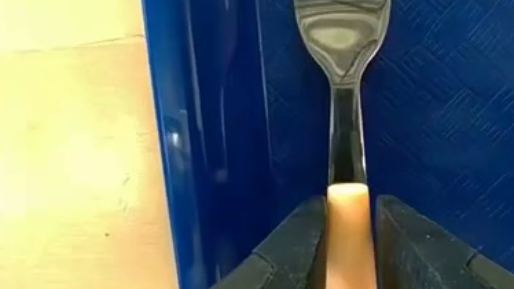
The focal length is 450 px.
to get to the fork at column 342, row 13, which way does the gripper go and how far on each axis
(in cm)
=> left: 0.3 cm, then up: 4.7 cm, then forward: 1.4 cm
